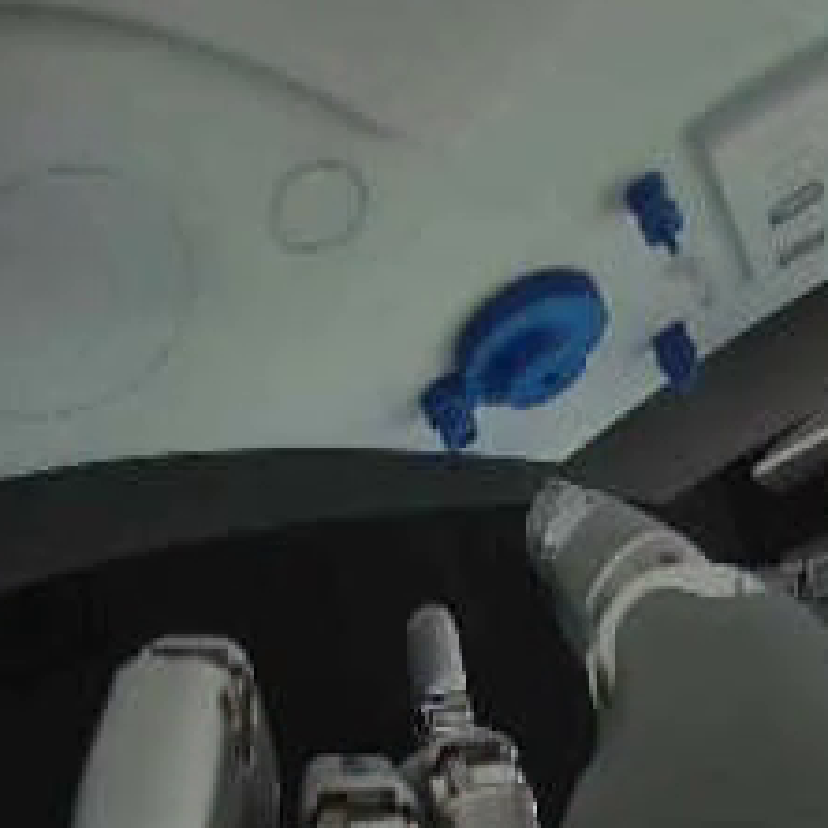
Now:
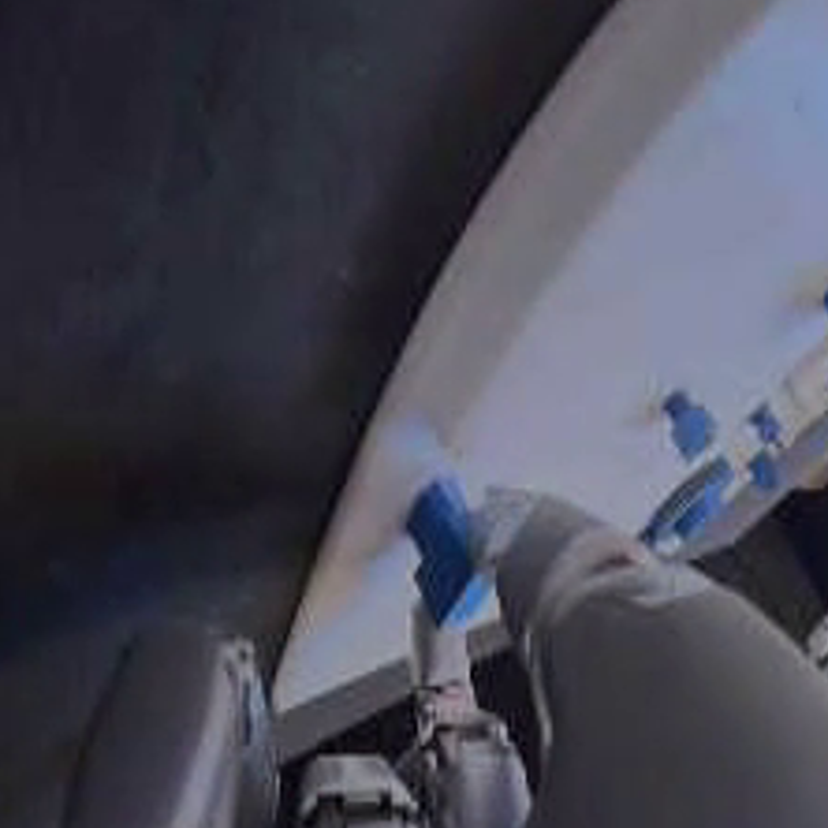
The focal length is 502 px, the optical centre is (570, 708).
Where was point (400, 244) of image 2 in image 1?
out of view
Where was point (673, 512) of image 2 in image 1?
[486, 333]
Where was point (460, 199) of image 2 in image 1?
out of view
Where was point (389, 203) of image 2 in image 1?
out of view
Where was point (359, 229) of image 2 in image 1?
out of view
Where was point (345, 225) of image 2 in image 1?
out of view
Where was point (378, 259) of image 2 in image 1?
out of view
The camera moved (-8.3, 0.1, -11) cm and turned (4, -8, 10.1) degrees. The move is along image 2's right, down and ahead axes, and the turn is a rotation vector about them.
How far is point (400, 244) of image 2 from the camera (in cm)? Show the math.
Same point in image 1: out of view, so can't triangulate
Depth ≈ 6.4 cm
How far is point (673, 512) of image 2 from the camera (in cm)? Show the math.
Same point in image 1: (486, 333)
Lens distortion: too large to triangulate
Depth ≈ 27.6 cm
